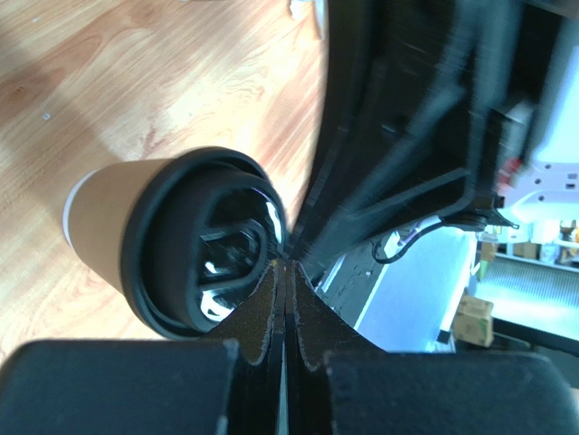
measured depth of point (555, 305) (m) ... 3.767
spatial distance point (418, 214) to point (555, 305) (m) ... 4.476
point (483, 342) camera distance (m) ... 3.609
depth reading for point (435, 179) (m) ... 0.147
